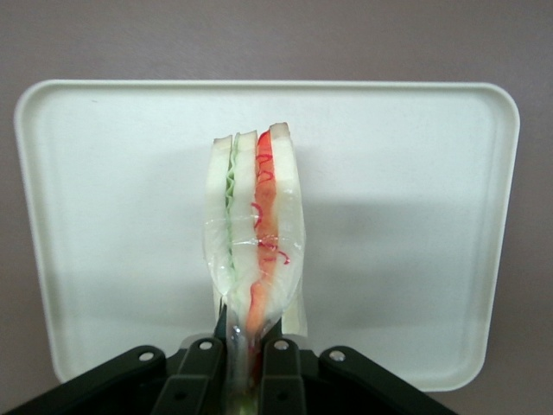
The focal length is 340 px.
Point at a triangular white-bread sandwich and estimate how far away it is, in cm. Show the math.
Pixel: (254, 229)
Edges: (204, 236), (303, 226)
Span in pixels = sqrt((303 - 204)**2 + (236 - 226)**2) = 100 px
Actual span ~ 4.5 cm
Depth = focal length * actual span / span in pixels = 340 * 4.5 / 100 = 15.3 cm
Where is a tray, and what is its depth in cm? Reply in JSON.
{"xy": [406, 163], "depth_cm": 27.0}
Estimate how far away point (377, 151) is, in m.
0.267
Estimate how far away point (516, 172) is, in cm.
27.5
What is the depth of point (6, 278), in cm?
28.3
